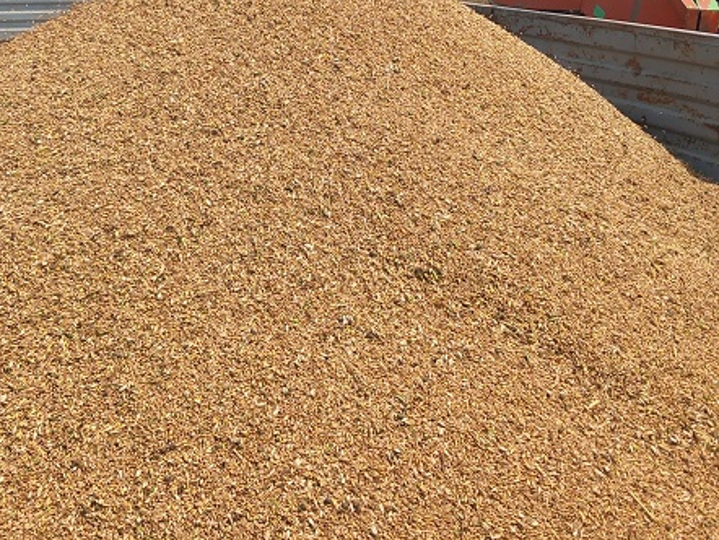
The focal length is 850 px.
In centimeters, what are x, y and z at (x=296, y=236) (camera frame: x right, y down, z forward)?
(-18, -10, 241)

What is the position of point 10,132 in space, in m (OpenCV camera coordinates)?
(-1.18, -0.46, 2.77)

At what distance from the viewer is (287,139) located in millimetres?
2692

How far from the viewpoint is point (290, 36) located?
3095 mm

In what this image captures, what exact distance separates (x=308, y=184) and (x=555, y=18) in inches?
106

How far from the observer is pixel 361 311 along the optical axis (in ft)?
7.47

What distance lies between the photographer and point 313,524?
1.85 meters

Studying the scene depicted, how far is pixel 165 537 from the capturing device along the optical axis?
181 centimetres

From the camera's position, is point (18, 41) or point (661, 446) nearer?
point (661, 446)

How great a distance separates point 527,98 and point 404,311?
55.1 inches

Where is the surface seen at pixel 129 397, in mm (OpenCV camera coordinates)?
(-545, 300, 2014)

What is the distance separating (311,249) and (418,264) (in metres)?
0.31

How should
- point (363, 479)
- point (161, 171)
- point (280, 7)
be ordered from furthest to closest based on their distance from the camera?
point (280, 7), point (161, 171), point (363, 479)

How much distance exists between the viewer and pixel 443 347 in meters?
2.25

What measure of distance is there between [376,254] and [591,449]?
2.49 ft

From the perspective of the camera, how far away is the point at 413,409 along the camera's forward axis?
2091 millimetres

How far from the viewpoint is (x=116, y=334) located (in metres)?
2.13

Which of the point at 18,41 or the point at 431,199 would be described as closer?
the point at 431,199

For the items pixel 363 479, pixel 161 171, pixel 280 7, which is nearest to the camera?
pixel 363 479

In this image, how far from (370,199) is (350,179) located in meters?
0.10

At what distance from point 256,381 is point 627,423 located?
0.94 m

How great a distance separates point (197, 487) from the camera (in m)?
1.89

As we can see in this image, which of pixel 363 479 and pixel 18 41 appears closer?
pixel 363 479
